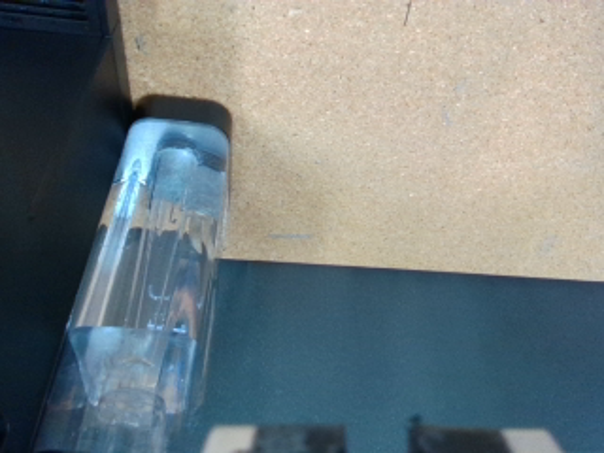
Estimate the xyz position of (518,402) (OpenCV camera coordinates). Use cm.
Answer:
(19.7, 17.0, 55.6)

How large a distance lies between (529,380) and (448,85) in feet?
1.010

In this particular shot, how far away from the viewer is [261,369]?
54.9 cm

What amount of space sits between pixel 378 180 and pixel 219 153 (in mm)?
155

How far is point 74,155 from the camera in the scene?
33.5 centimetres

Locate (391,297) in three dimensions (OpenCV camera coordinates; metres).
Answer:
(0.085, 0.077, 0.614)

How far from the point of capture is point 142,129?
43.9cm

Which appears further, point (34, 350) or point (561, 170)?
point (561, 170)

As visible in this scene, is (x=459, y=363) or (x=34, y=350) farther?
(x=459, y=363)

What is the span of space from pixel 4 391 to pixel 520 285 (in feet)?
1.735

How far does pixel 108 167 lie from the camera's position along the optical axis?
1.325 feet

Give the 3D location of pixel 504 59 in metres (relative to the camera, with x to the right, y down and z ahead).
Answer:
(0.144, -0.124, 0.433)

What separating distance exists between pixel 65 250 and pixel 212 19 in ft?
0.628

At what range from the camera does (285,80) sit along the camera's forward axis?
446mm

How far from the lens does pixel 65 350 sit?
1.057ft

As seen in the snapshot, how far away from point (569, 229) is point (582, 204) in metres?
0.036

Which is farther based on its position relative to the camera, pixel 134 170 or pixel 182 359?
pixel 134 170

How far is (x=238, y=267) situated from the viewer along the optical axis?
61.7 cm

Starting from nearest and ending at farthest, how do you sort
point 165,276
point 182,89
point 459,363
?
1. point 165,276
2. point 182,89
3. point 459,363

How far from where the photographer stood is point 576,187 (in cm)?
53.7

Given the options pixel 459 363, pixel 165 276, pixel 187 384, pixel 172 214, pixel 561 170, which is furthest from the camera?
pixel 459 363

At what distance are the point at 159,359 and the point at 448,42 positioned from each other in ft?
0.966

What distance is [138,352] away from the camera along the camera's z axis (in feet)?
1.058
